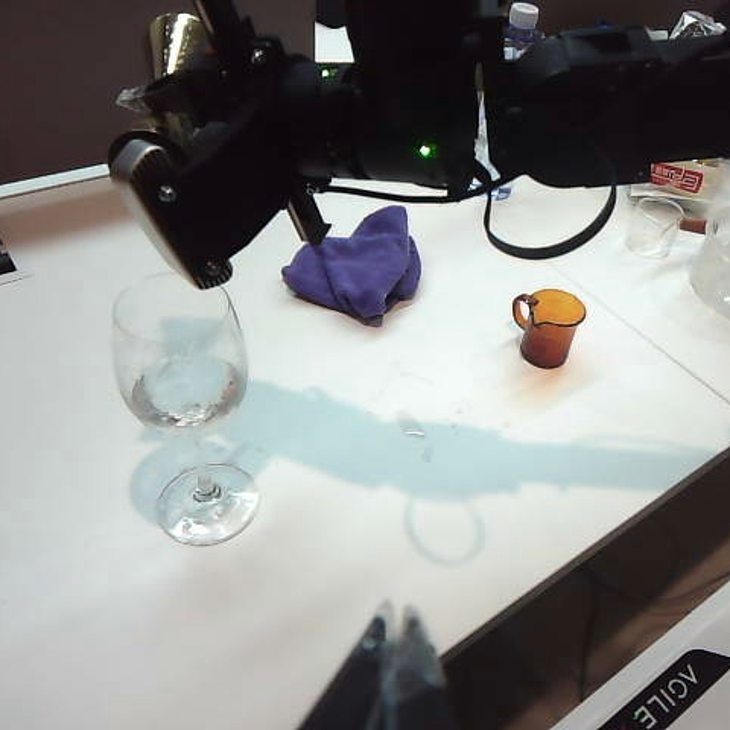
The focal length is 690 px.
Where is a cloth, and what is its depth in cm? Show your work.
Pixel: (358, 263)
Endpoints: (305, 302), (415, 250)
Apparent size = √((415 - 305)² + (302 - 250)²) = 122 px
Physical size ≈ 13.1 cm
Distance = focal length · physical size / apparent size = 690 · 13.1 / 122 = 74.1 cm
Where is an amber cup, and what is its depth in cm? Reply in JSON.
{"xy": [552, 327], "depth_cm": 66.8}
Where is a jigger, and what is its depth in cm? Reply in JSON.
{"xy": [177, 46], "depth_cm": 35.6}
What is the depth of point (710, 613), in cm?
54.7
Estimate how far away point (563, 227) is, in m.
0.912
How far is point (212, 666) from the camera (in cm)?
46.2
